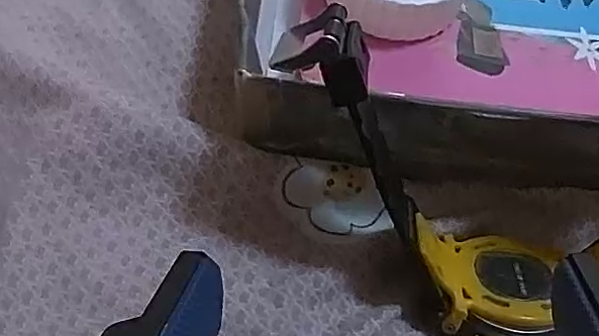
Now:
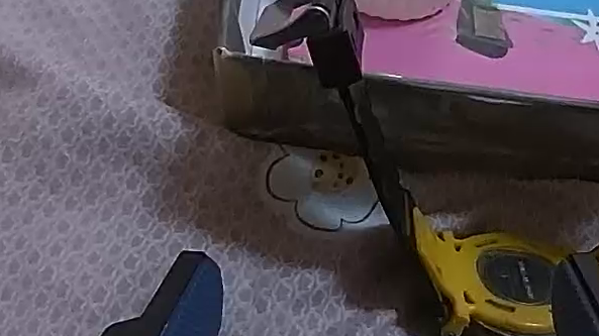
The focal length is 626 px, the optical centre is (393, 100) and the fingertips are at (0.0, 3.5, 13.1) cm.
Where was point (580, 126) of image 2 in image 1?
[575, 139]
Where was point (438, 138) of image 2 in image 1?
[441, 151]
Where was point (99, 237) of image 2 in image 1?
[130, 241]
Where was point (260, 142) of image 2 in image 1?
[276, 155]
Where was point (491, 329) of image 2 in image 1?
[487, 322]
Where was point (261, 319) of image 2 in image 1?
[278, 314]
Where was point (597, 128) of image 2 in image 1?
[591, 141]
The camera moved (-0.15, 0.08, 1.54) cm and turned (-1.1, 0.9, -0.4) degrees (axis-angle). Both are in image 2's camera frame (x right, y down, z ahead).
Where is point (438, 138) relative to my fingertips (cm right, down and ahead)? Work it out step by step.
In image 1: (441, 151)
Lens distortion: small
Without the rotation = (441, 151) rotated by (1.1, -0.9, 0.4) degrees = (431, 139)
Parallax in x = 431 − 438 = -7 px, too small to triangulate
Depth by eye ≈ 15.3 cm
Right of the camera = (x − centre x) × depth / focal length = (438 − 393) × 15.3 / 626 = 1.1 cm
Down from the camera = (y − centre y) × depth / focal length = (138 − 100) × 15.3 / 626 = 0.9 cm
From the fingertips = (right, down, depth) − fingertips = (1.1, 0.9, 15.3) − (0.0, 3.5, 13.1) = (1.1, -2.6, 2.2) cm
Would the fingertips close on that exact spot? no
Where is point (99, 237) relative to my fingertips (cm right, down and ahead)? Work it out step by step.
In image 1: (130, 241)
Lens distortion: too large to triangulate
Depth by eye ≈ 12.7 cm
Right of the camera ≈ -6.6 cm
Down from the camera ≈ 3.1 cm
From the fingertips = (right, down, depth) − fingertips = (-6.6, 3.1, 12.7) − (0.0, 3.5, 13.1) = (-6.6, -0.4, -0.4) cm
Would the fingertips close on that exact spot? no
